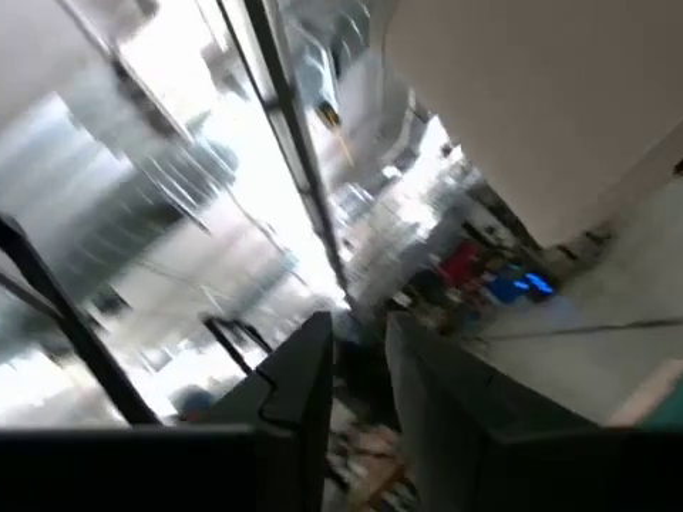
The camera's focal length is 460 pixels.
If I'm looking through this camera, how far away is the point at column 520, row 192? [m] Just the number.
0.33
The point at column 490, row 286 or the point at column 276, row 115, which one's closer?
point at column 276, row 115
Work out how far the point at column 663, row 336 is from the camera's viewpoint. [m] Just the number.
3.03
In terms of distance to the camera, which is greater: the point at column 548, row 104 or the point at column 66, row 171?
point at column 66, row 171
